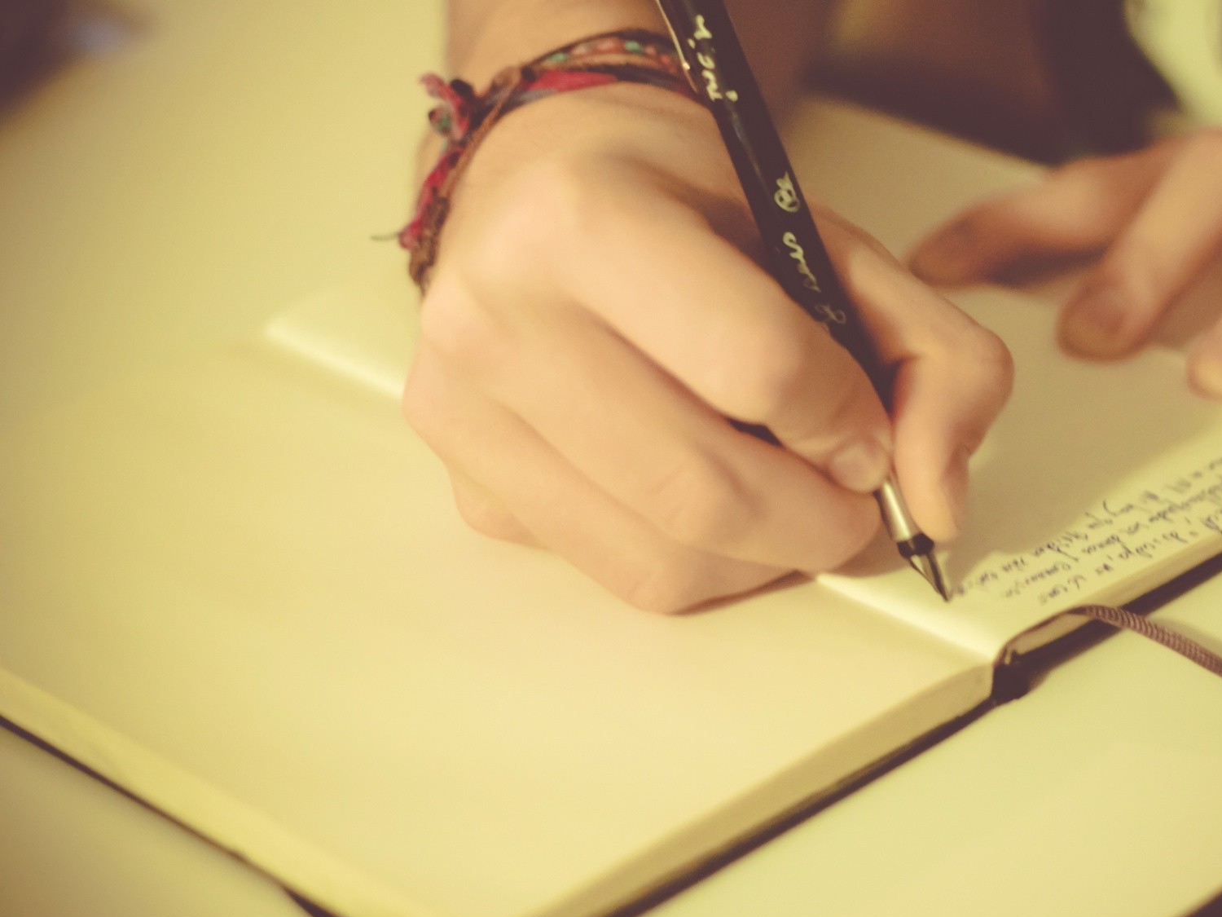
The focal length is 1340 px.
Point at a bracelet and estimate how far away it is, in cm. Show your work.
Position in the image: (518, 93)
Edge pixels: (396, 236), (643, 30)
Span in pixels = √((643 - 396)² + (236 - 30)²) = 322 px
Real span ≈ 6.9 cm
Distance = focal length · real span / span in pixels = 1340 · 6.9 / 322 = 28.7 cm
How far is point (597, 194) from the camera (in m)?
0.206
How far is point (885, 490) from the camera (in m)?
0.227
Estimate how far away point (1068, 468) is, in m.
0.260
